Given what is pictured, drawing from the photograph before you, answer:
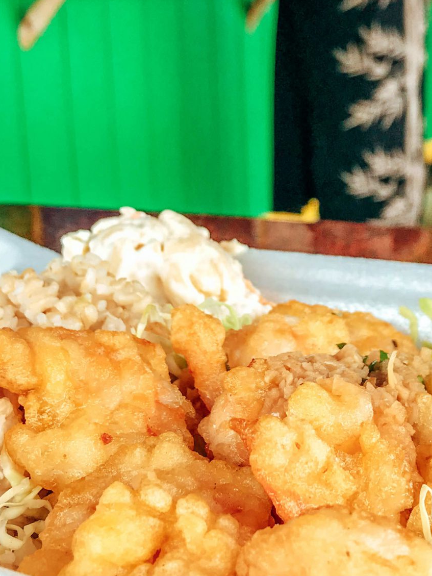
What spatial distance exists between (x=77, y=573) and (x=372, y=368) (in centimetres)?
31

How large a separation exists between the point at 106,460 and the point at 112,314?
0.29 m

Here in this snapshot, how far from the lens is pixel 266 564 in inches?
20.2

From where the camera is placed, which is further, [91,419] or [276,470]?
[91,419]

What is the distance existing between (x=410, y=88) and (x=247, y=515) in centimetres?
270

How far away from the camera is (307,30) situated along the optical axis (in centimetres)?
303

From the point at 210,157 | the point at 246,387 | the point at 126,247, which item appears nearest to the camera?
the point at 246,387

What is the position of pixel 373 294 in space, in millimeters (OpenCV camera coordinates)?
(161, 6, 1044)

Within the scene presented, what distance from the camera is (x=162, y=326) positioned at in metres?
0.95

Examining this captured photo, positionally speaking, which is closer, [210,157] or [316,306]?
[316,306]

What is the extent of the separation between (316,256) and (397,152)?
2107 millimetres

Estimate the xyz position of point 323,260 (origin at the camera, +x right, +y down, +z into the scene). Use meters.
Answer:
(0.12, -0.03, 1.11)

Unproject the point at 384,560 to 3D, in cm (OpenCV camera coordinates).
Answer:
(8, 13, 50)

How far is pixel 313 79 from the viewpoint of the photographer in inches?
120

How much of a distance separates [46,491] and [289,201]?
8.68 ft

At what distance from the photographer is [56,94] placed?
2723 mm

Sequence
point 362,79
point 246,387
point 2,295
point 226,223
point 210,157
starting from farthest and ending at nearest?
point 210,157 → point 362,79 → point 226,223 → point 2,295 → point 246,387

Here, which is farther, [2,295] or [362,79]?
[362,79]

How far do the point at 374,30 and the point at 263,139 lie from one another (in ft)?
3.15

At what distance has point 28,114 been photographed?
2615mm

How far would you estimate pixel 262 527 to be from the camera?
24.6 inches

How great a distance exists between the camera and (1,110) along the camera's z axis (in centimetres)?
251

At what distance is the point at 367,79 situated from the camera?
118 inches
